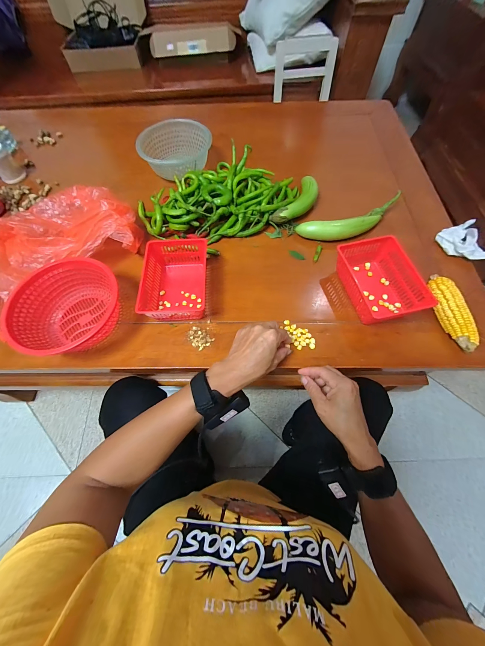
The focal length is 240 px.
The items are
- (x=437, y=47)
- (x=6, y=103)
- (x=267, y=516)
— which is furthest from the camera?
(x=437, y=47)

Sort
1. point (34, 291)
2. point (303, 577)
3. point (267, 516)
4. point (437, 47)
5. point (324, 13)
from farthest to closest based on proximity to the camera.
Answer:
point (437, 47), point (324, 13), point (34, 291), point (267, 516), point (303, 577)

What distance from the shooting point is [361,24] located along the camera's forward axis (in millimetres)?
947

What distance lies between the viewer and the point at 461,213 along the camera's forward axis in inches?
45.68

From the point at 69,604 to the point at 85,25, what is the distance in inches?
78.39

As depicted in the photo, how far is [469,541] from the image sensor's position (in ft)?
2.371

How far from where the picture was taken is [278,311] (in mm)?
471

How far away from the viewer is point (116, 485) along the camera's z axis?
0.872 ft

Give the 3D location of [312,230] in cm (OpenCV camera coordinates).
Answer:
(14.7, -19.5, 51.1)

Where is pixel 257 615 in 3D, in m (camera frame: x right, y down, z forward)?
(0.010, 0.200, 0.165)

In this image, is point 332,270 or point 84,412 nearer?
point 332,270

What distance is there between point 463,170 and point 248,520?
1653mm

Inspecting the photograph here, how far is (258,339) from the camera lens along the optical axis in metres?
0.336

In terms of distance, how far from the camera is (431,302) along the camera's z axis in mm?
399

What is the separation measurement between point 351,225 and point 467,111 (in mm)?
1236

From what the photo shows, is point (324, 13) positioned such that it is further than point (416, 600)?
Yes

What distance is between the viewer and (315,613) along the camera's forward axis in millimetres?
171

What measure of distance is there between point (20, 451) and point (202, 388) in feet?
2.981

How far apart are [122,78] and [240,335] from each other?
5.395ft

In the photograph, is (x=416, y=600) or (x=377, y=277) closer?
(x=416, y=600)

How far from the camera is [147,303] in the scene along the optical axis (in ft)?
1.417

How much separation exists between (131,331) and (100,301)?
92 mm

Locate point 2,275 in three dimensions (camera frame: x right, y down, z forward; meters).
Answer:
(-0.444, -0.087, 0.447)
